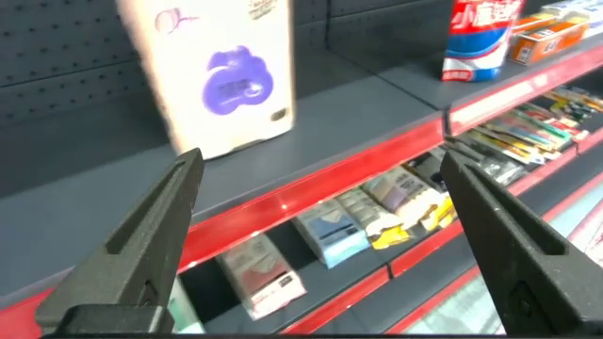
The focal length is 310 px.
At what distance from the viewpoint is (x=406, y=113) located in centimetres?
44.6

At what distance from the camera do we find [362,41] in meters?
0.664

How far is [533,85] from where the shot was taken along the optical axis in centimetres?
54.2

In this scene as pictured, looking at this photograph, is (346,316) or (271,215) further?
(346,316)

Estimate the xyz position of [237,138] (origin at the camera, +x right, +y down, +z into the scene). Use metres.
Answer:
(-0.076, -0.041, 0.377)

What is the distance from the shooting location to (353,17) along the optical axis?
0.654 m

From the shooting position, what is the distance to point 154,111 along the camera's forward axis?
46.4cm

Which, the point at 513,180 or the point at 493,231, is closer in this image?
the point at 493,231

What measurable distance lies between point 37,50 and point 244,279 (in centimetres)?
53.0

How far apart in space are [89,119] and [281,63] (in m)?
0.305

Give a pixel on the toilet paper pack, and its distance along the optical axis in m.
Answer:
(221, 70), 0.323 m

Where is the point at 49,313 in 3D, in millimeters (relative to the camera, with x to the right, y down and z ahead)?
(-53, 30, 66)

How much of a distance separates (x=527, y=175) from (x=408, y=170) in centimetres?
38.8

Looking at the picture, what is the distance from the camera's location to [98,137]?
420 mm

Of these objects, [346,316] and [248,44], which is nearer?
[248,44]

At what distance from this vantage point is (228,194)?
1.102 feet

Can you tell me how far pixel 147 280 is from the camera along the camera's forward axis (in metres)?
0.083

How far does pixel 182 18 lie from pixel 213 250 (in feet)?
0.754
